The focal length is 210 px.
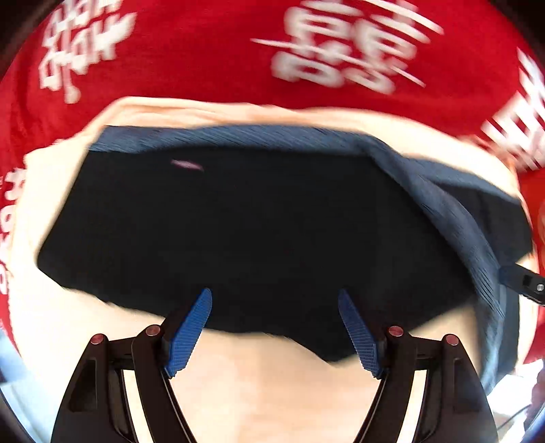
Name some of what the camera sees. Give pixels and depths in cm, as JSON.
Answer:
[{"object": "red cloth", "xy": [211, 58], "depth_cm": 17.0}]

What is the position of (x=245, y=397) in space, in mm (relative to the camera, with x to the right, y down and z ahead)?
(-27, 152, 148)

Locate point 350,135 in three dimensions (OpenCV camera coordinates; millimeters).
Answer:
(78, -99, 188)

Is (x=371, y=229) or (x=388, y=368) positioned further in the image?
(x=371, y=229)

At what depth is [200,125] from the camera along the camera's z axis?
217 mm

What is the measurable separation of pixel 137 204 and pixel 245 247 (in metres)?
0.11

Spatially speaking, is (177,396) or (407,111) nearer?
(177,396)

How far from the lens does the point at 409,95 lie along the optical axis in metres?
0.19

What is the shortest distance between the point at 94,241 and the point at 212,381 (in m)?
0.17

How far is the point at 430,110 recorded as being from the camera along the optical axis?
20.1cm

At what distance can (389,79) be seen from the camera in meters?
0.17

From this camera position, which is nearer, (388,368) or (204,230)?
(388,368)

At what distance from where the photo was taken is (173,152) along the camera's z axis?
0.576ft

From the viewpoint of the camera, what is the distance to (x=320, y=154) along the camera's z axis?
19.4 cm

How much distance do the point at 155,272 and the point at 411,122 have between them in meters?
0.35

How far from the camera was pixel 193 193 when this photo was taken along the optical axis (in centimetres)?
18.2

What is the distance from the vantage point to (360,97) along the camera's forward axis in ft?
0.68

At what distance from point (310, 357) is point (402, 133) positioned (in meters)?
0.28
